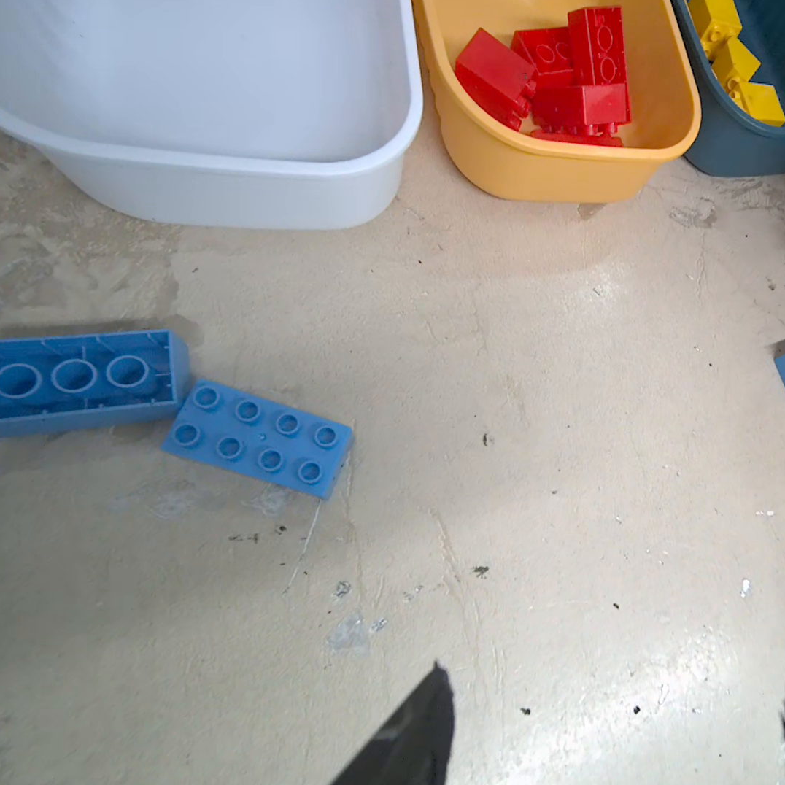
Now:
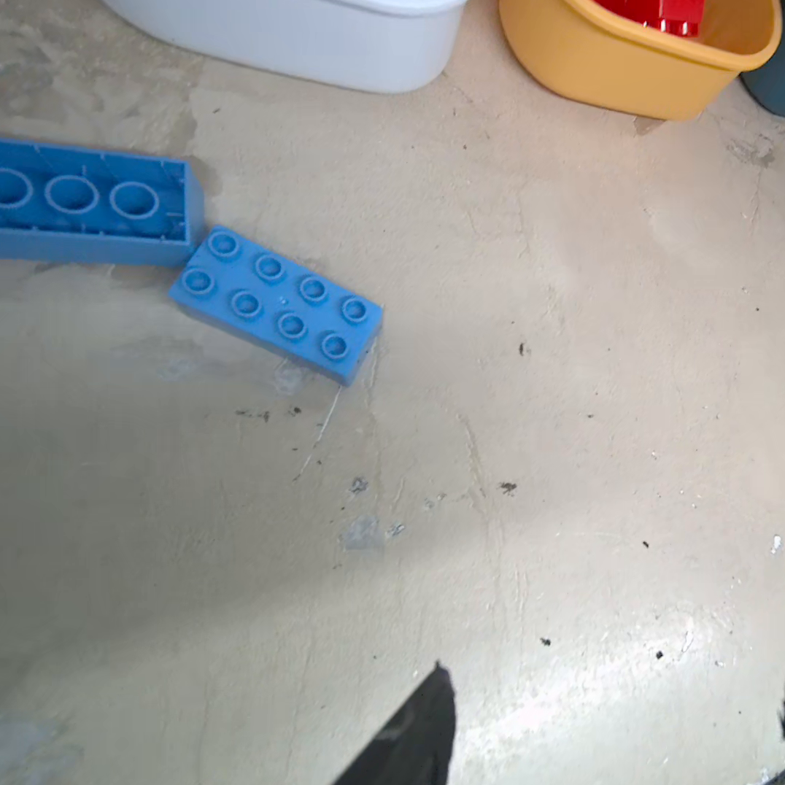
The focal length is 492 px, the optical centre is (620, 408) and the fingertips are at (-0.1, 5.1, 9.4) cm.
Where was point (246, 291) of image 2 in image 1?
[228, 435]
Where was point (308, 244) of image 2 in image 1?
[283, 376]
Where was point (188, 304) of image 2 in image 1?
[179, 453]
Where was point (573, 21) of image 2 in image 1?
[504, 148]
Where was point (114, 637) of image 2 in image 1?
[134, 757]
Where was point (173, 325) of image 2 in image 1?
[169, 468]
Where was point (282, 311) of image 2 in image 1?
[261, 448]
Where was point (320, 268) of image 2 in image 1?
[295, 397]
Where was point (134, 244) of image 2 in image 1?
[129, 409]
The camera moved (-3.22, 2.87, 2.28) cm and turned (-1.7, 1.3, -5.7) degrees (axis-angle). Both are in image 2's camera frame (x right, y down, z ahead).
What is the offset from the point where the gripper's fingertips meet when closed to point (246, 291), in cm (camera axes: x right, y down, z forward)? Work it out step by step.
Match in image 1: (228, 435)
Lens distortion: small, but non-square pixels can throw off triangulation
Depth ≈ 18.3 cm
Right of the camera ≈ -13.9 cm
Down from the camera ≈ -4.0 cm
Offset = (right, down, depth) - fingertips = (-13.9, -4.0, 18.3) - (-0.1, 5.1, 9.4) = (-13.8, -9.1, 8.9) cm
Would the fingertips close on that exact spot? no
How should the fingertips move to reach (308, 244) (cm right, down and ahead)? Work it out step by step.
Match in image 1: (283, 376)
Lens distortion: small, but non-square pixels can throw off triangulation
Depth ≈ 21.7 cm
Right of the camera ≈ -13.8 cm
Down from the camera ≈ -6.8 cm
Offset = (right, down, depth) - fingertips = (-13.8, -6.8, 21.7) - (-0.1, 5.1, 9.4) = (-13.7, -11.9, 12.3) cm
Would the fingertips close on that exact spot? no
